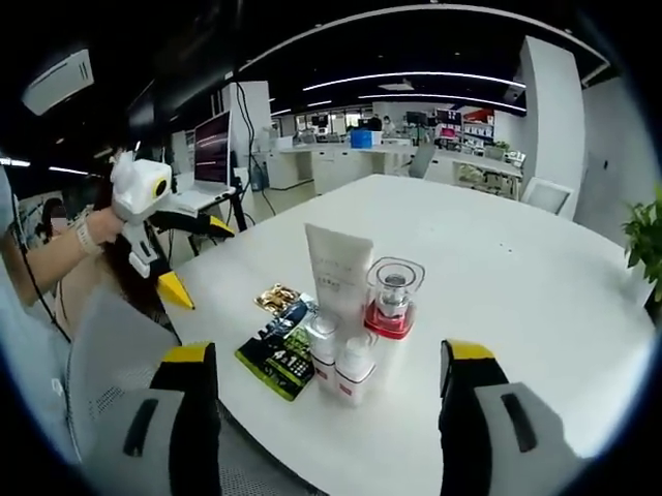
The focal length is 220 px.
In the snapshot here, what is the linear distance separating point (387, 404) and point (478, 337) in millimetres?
165

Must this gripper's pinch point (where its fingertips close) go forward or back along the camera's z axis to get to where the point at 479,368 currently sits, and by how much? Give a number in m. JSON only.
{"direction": "back", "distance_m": 0.062}

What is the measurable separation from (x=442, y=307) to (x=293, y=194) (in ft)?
10.521

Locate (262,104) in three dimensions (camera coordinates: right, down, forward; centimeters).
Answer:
(-128.5, -275.0, 339.8)

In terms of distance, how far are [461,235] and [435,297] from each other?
0.882 ft

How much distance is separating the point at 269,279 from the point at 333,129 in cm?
548.9

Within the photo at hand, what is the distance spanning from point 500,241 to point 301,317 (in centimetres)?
53.2

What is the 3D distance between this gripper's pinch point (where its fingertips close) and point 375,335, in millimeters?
34

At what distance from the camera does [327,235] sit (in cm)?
16.1

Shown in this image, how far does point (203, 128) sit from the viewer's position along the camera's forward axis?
59.3cm

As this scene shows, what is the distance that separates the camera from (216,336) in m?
0.291

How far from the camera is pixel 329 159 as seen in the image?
9.155 ft

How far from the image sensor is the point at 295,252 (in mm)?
494

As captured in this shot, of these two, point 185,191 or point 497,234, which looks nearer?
point 497,234

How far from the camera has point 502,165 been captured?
1.867 metres

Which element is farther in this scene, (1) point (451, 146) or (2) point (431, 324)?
(1) point (451, 146)

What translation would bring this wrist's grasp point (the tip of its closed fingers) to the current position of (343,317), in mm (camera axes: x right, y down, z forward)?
(1, 2, 42)

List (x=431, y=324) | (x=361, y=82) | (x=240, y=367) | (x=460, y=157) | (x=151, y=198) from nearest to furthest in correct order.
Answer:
(x=151, y=198), (x=240, y=367), (x=431, y=324), (x=460, y=157), (x=361, y=82)

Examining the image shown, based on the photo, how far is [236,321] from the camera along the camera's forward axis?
31.9 centimetres

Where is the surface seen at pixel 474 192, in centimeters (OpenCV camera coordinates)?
(67.4, -25.5, 82.6)

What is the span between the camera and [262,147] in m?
3.420

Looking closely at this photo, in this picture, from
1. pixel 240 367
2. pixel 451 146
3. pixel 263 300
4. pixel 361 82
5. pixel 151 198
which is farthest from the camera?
pixel 361 82

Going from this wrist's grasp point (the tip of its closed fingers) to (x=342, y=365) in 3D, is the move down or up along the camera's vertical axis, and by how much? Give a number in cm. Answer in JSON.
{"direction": "down", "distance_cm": 3.8}

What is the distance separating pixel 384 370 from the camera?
0.564ft

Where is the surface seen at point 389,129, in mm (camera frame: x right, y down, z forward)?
(1521, -2977, 4772)

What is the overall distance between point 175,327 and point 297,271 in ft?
0.880

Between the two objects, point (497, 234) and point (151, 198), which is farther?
point (497, 234)
